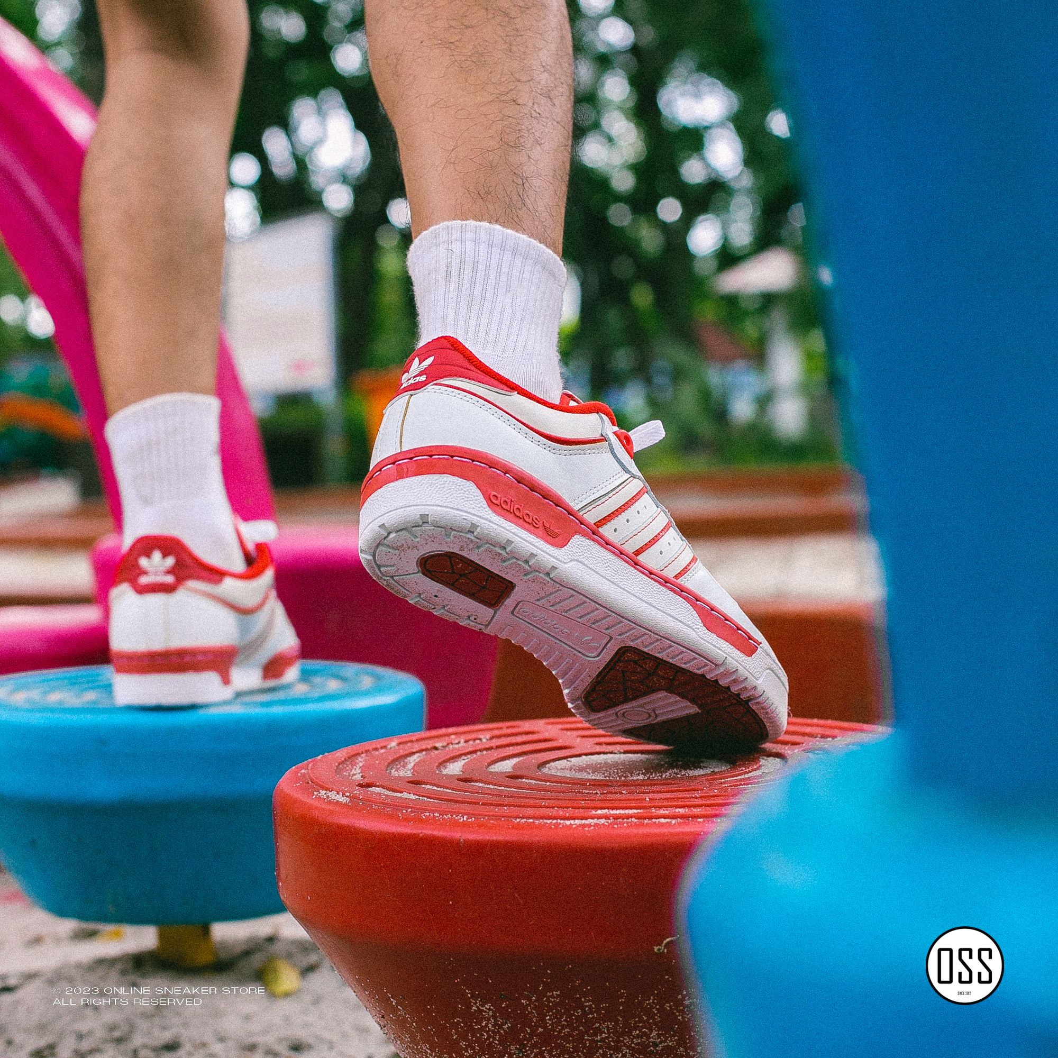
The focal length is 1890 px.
teleop here, will the white crew sock located at x=492, y=298 fit between the pads at 20 centimetres open? Yes
what length is the sneaker located at x=559, y=553
Don't use digits. Twenty-seven centimetres
